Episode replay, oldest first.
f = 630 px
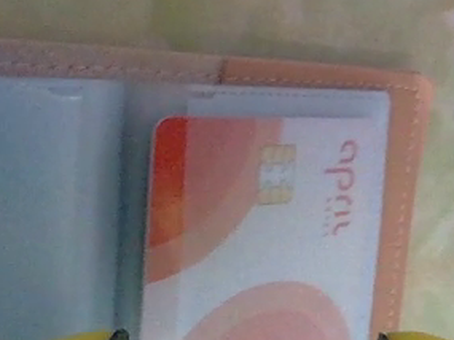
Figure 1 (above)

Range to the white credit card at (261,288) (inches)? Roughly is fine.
5in
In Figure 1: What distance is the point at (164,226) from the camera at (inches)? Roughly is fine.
4in
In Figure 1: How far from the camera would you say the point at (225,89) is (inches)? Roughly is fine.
4in
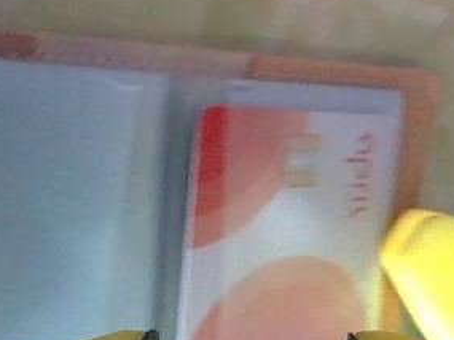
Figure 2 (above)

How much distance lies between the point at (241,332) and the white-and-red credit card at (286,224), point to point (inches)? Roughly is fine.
1in
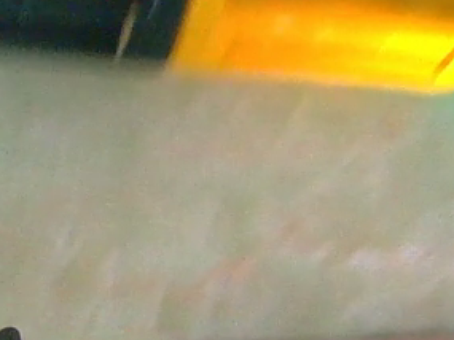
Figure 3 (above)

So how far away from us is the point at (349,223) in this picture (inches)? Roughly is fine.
10in
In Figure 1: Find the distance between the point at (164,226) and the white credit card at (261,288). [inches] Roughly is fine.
1in
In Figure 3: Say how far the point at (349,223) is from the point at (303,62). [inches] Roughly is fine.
3in
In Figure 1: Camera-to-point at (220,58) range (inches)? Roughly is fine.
5in
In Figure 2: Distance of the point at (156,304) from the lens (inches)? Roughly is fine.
5in
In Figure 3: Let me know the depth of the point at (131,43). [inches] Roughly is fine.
7in
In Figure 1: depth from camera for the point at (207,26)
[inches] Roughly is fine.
4in
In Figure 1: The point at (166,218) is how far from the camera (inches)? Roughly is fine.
4in
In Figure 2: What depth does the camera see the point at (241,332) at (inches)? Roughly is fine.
5in
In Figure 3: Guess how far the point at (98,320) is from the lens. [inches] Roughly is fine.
9in
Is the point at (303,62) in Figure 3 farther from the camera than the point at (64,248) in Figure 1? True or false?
true
